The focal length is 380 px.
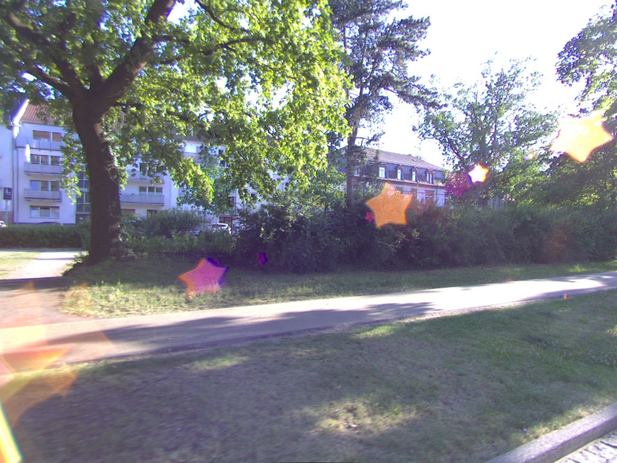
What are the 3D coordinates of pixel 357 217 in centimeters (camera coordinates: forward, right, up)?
(1067, 138, 37)

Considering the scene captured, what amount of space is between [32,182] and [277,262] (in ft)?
158

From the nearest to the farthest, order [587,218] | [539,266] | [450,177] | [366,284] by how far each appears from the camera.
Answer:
1. [366,284]
2. [539,266]
3. [587,218]
4. [450,177]

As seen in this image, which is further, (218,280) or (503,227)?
(503,227)

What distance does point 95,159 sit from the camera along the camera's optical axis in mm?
8874

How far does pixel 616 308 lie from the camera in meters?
7.02

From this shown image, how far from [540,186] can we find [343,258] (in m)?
21.3

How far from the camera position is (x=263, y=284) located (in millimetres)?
7876

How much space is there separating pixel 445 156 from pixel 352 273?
4814 cm

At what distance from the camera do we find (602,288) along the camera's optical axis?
8.88m

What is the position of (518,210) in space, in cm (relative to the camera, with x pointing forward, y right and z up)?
(1524, 854, 81)

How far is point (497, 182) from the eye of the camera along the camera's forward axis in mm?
45482

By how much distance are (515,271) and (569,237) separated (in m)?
5.61

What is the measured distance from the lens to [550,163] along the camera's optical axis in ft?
76.2

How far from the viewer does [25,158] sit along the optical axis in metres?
41.5

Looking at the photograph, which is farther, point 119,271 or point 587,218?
point 587,218

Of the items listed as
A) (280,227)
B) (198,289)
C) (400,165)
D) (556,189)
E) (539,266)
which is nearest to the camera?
(198,289)

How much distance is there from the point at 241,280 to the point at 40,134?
1877 inches

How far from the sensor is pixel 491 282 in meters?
9.19

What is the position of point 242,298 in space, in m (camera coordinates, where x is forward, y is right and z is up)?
(6.88, -1.20, -1.16)

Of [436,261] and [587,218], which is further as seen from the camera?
[587,218]

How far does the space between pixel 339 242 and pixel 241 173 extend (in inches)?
141

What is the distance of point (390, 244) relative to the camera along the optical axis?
476 inches
